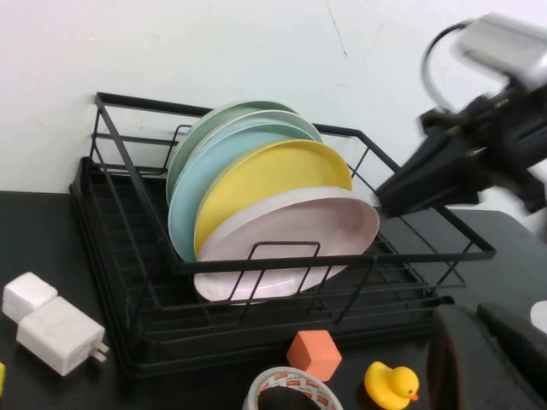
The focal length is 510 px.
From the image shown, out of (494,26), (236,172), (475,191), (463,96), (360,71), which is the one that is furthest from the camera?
(463,96)

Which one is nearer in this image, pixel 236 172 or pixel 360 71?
pixel 236 172

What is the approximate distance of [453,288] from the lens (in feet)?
2.751

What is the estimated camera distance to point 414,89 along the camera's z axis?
34.24 inches

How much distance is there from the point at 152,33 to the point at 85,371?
39.0 centimetres

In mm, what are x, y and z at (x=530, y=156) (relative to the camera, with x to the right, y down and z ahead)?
(192, -41, 385)

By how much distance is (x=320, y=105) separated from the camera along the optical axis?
31.58 inches

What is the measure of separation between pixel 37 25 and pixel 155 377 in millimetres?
389

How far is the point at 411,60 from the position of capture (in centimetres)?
82.7

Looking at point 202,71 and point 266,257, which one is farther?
point 202,71

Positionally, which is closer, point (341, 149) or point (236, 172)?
point (236, 172)

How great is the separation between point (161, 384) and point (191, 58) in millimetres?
400

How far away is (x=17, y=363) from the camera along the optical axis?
0.441 meters

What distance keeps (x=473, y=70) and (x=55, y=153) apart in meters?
0.694

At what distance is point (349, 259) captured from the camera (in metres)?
0.518

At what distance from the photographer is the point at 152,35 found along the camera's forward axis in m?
0.621

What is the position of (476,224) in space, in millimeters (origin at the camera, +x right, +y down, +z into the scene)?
(434, 25, 1098)

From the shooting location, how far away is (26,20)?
0.551 meters

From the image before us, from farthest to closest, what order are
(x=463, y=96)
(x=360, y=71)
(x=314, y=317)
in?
(x=463, y=96), (x=360, y=71), (x=314, y=317)

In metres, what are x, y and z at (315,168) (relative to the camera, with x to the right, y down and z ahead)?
(0.049, -0.048, 0.562)

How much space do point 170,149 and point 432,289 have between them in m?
0.431

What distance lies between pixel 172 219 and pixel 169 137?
22.8cm

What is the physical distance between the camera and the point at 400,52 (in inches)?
31.79
